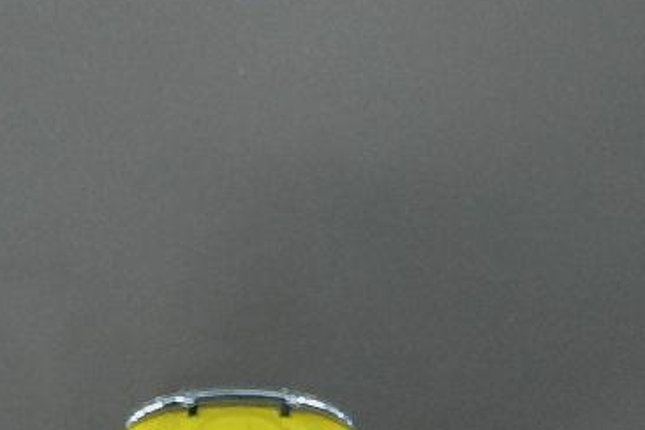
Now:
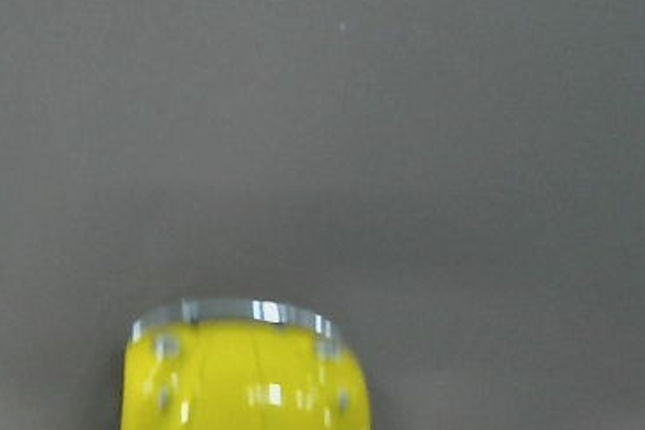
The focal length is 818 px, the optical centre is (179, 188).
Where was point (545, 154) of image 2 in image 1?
out of view
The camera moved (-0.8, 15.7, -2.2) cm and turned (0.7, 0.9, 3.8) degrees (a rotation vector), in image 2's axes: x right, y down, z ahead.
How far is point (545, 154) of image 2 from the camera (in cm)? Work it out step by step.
Same point in image 1: out of view, so can't triangulate
Estimated depth ≈ 19.7 cm
